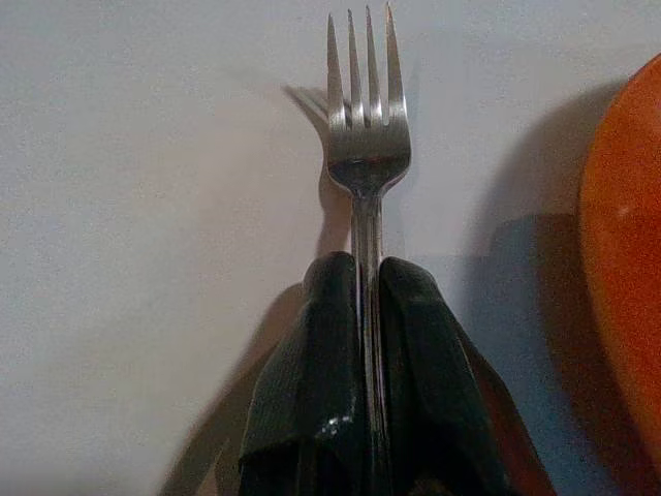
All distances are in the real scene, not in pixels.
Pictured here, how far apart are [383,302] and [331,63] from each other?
88 mm

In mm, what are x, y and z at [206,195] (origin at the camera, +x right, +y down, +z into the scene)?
(-37, -15, 122)

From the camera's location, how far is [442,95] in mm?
142

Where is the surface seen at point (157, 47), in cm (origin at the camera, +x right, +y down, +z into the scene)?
(-6.6, -7.6, 15.8)

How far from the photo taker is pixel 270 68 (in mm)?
150

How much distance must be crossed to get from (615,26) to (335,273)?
0.167 meters

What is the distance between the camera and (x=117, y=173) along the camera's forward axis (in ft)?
0.416

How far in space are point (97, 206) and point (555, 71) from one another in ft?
0.522

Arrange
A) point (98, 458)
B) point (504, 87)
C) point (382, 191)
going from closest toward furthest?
point (98, 458), point (382, 191), point (504, 87)

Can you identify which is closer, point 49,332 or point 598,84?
point 49,332

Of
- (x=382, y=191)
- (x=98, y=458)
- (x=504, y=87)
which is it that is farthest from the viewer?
(x=504, y=87)

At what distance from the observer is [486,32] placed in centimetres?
16.4

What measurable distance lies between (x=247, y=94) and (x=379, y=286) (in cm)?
8.9

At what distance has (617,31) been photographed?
0.166 meters

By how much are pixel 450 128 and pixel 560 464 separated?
0.318 feet

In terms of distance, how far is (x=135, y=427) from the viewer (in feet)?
0.298

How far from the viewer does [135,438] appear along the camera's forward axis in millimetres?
90

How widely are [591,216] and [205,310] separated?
3.83 inches

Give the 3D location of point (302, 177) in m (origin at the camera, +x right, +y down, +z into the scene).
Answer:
(-0.009, -0.021, 0.125)

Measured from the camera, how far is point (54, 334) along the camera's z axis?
10.1 cm

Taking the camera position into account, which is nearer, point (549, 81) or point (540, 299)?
point (540, 299)

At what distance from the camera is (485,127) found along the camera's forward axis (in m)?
0.136
